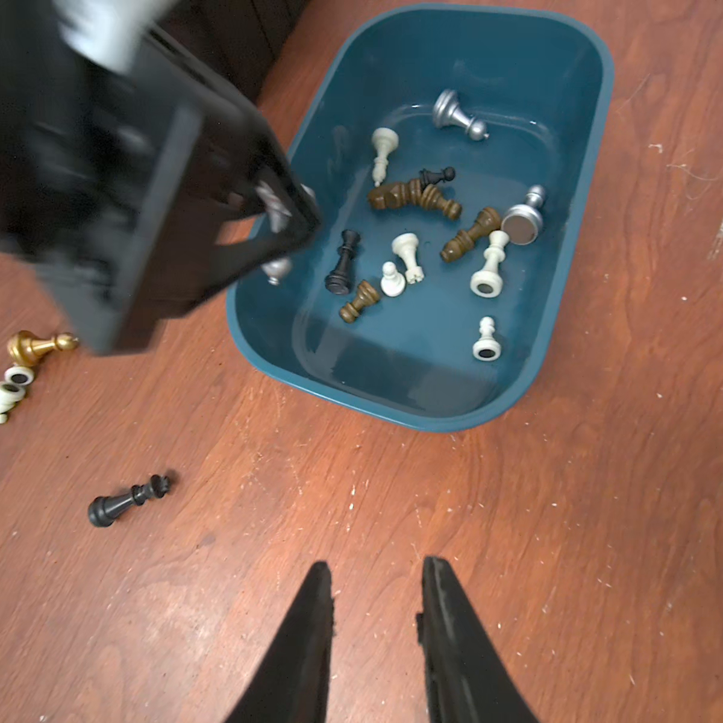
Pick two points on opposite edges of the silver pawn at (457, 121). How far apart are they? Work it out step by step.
Actual size ~ 3.7 cm
Opposite edges: (437, 99), (474, 140)
Size in pixels = sqrt((474 - 437)**2 + (140 - 99)**2) = 55 px
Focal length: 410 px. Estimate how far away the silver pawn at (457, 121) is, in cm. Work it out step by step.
Distance = focal length * actual size / size in pixels = 410 * 3.7 / 55 = 27.6 cm
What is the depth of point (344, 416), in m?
0.251
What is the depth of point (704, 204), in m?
0.253
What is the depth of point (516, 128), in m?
0.291
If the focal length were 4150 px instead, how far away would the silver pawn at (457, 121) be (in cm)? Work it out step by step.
Distance = focal length * actual size / size in pixels = 4150 * 3.7 / 55 = 279.2 cm
